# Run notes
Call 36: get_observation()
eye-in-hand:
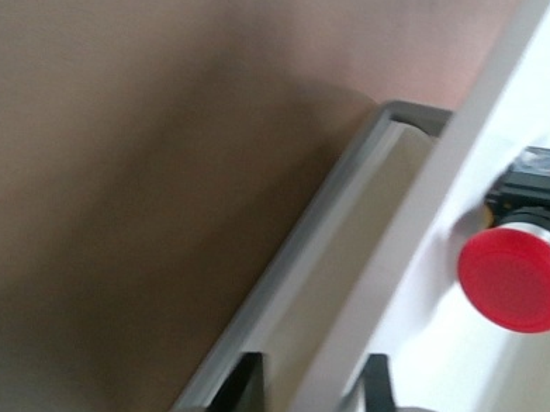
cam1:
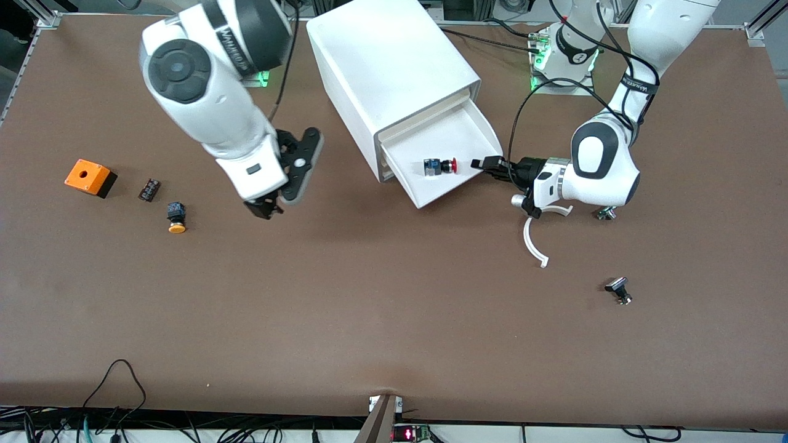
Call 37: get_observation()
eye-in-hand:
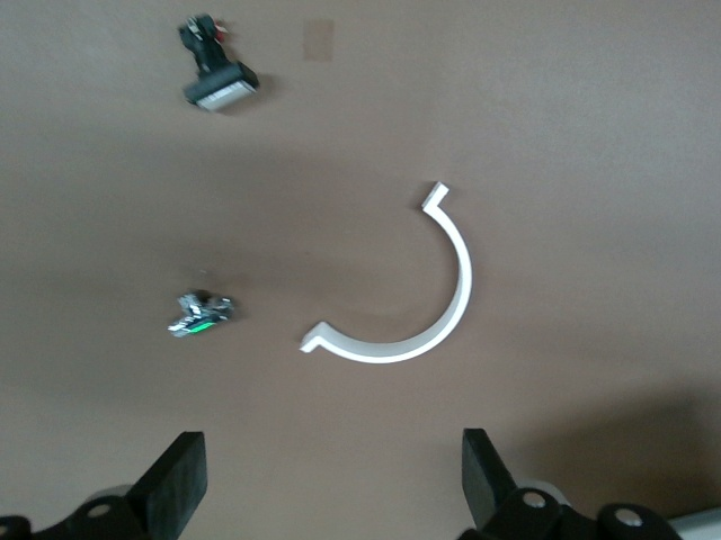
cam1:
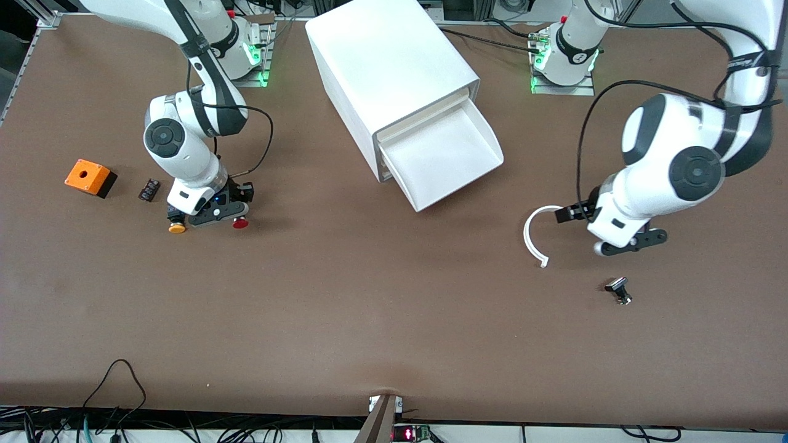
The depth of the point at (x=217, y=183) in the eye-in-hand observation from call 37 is 38 centimeters.
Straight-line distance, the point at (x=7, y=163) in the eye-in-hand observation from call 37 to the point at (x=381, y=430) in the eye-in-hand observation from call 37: 43 centimeters.
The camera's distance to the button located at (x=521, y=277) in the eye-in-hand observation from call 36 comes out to 16 centimeters.
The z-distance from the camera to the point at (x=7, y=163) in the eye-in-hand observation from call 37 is 39 centimeters.
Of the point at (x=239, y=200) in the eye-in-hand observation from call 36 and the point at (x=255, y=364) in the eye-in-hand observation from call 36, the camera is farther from the point at (x=239, y=200) in the eye-in-hand observation from call 36.
